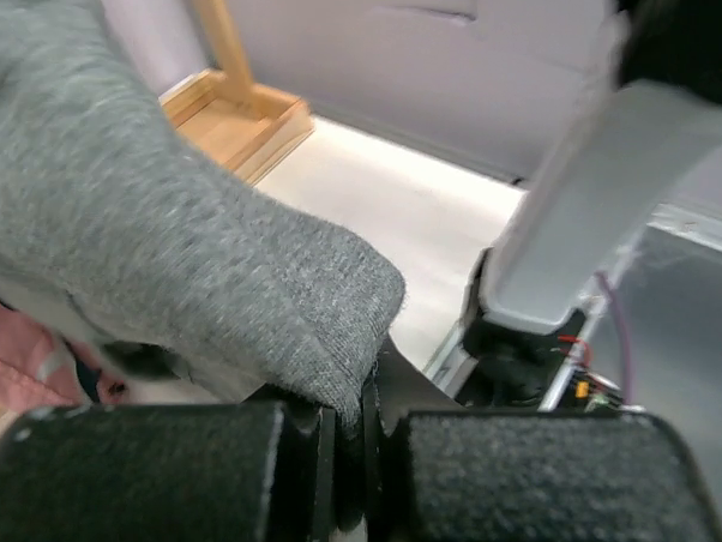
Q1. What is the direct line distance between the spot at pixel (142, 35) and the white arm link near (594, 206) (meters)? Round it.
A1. 0.88 meters.

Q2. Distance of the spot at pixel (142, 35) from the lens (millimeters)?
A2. 822 millimeters.

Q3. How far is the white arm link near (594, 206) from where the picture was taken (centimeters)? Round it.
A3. 22 centimeters.

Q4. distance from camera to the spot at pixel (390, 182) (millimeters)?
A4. 640 millimeters.

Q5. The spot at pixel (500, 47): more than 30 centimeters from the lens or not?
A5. Yes.

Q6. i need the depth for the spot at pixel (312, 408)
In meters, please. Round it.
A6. 0.08 meters.

